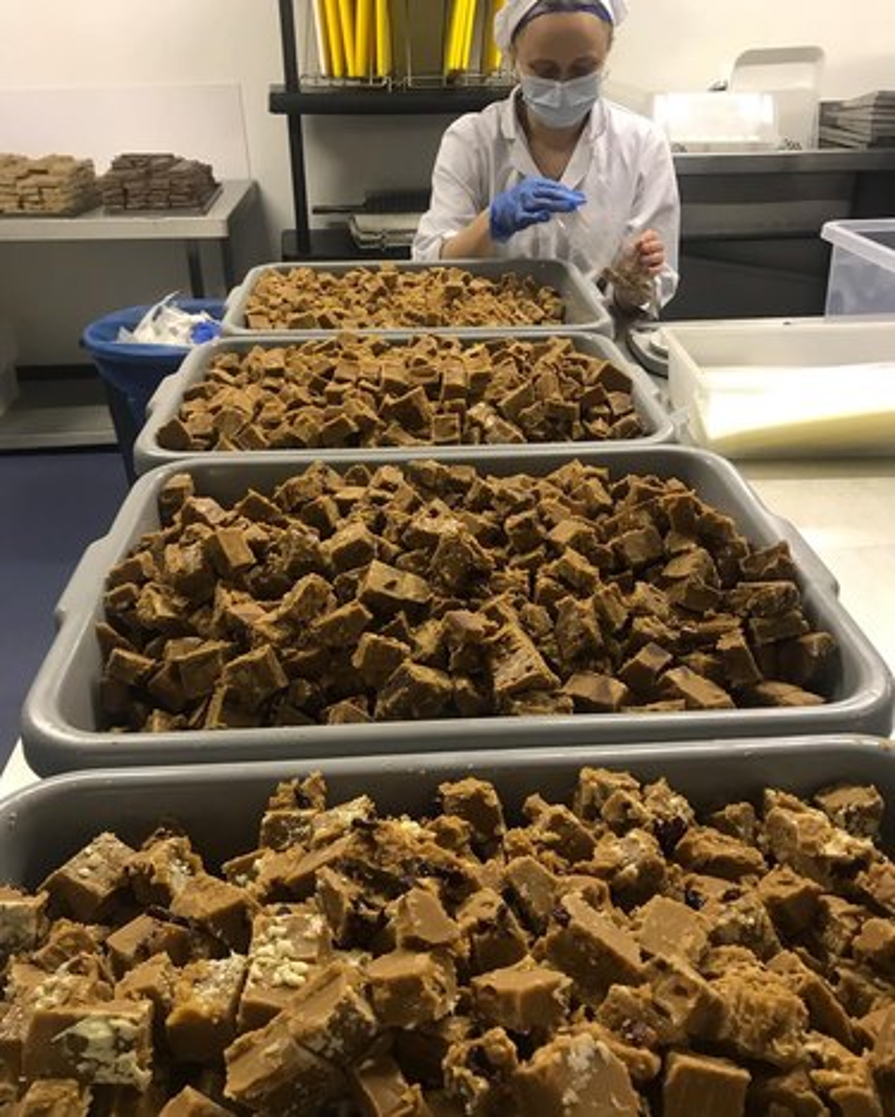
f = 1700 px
| the clear plastic container at 717,120 depth from viewpoint | 10 feet |
